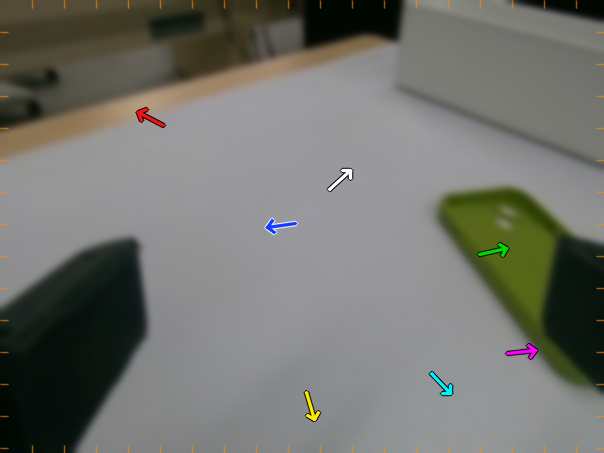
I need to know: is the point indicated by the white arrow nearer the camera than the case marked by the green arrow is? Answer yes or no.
No
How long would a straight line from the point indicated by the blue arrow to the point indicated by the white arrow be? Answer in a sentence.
From the point indicated by the blue arrow to the point indicated by the white arrow it is 101 millimetres.
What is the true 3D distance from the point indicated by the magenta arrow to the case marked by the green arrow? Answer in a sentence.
The 3D distance between the point indicated by the magenta arrow and the case marked by the green arrow comes to 80 millimetres.
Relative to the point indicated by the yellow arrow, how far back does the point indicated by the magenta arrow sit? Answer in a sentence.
From the camera, the point indicated by the magenta arrow is more distant than the point indicated by the yellow arrow by 35 millimetres.
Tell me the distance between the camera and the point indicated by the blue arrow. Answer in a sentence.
Along the camera's viewing axis, the point indicated by the blue arrow is 288 millimetres out.
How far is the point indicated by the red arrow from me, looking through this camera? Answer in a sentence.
Measured from the camera, the point indicated by the red arrow is 446 millimetres away.
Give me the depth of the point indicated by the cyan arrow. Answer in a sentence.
The point indicated by the cyan arrow appears at a camera distance of 201 millimetres.
